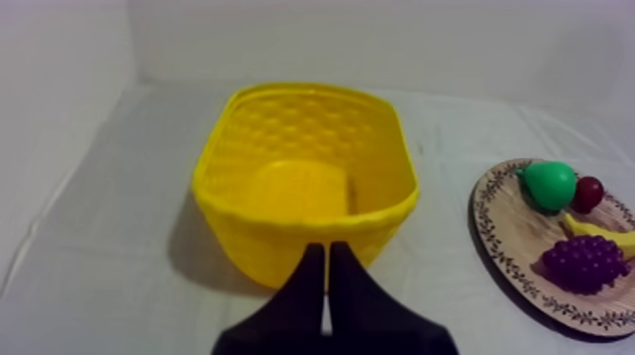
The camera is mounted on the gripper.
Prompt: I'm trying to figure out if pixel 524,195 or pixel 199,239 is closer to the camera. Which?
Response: pixel 199,239

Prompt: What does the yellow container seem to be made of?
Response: It looks like plastic.

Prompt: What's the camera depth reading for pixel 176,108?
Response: 609 mm

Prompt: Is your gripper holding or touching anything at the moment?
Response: I don't see anything held between the gripper's fingers.

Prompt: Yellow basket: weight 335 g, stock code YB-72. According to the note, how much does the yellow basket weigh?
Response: The yellow basket weighs 335 g.

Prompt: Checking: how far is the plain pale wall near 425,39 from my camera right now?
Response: 653 mm

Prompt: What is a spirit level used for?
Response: A spirit level is used to check whether a surface is perfectly horizontal or vertical.

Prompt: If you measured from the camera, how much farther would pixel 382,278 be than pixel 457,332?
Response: 50 mm

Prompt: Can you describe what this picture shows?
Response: A yellow basket sits on a pale surface in front of dark gripper fingers, with a patterned plate of toy-like fruit to its right.

